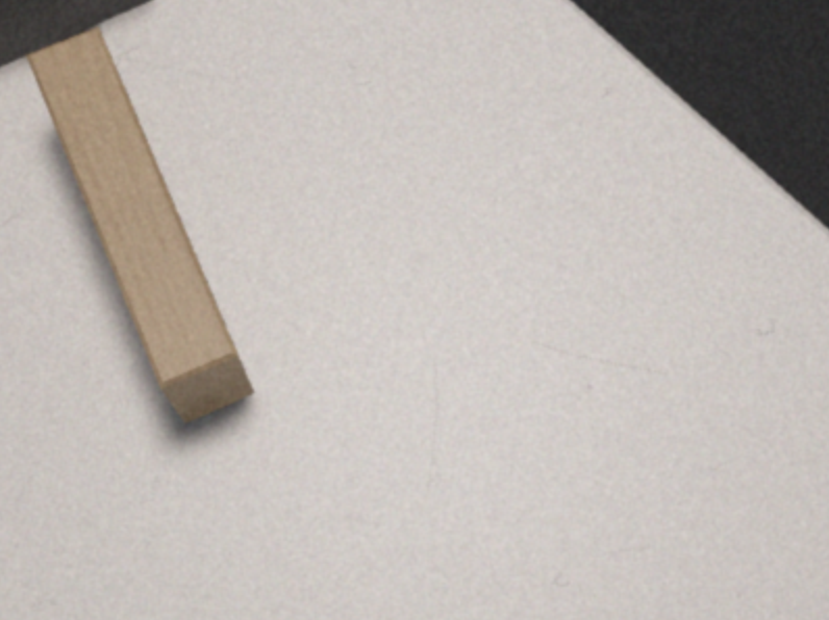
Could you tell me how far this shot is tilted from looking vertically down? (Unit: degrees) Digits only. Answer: 16
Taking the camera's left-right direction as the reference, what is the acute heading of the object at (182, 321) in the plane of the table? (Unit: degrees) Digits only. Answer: 66
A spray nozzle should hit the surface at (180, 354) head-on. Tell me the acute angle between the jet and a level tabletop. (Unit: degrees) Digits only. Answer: 90
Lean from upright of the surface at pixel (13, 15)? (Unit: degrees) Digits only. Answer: 0
